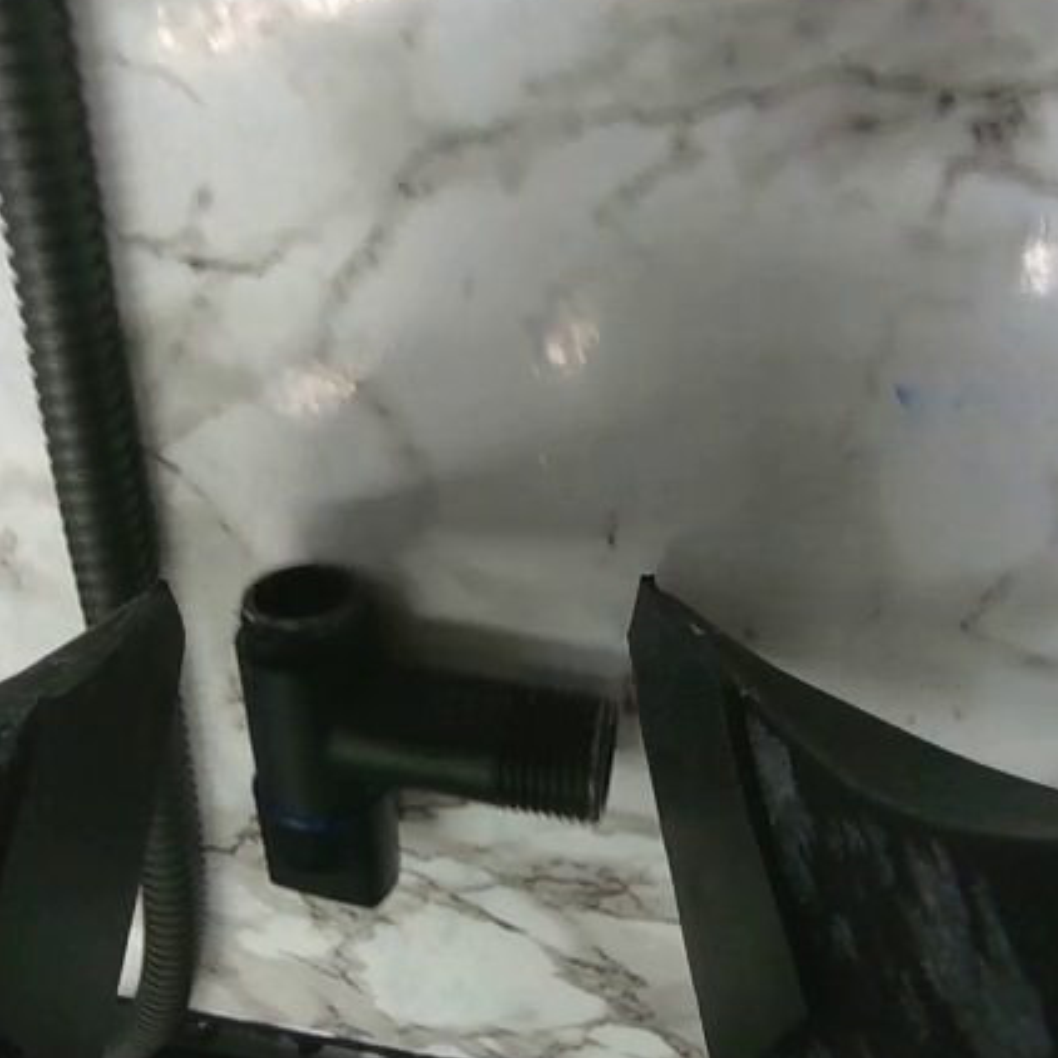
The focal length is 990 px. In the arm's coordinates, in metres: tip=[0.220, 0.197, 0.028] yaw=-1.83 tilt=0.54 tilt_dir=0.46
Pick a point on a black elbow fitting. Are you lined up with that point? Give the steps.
Black elbow fitting: at (352, 728)
Spot straight below the gripper: (444, 566)
Error right in the image ≈ -0.009 m
Error up in the image ≈ -0.022 m
Image right, in the arm's axes = (cos(yaw), sin(yaw)) = (cos(-1.83), sin(-1.83)) = (-0.256, -0.967)
Image up, in the arm's axes = (-sin(yaw), cos(yaw)) = (0.967, -0.256)
Move = error right × image right + error up × image up = -0.009 × (-0.256, -0.967) + (-0.022) × (0.967, -0.256) = (-0.019, 0.014) m
New position = tip + move = (0.220, 0.197) + (-0.019, 0.014) = (0.201, 0.211) m
Length of the move = √((-0.019)² + 0.014²) = 0.024 m
Lined up (within 0.02 m)? 0.024 ≥ 0.02, so no
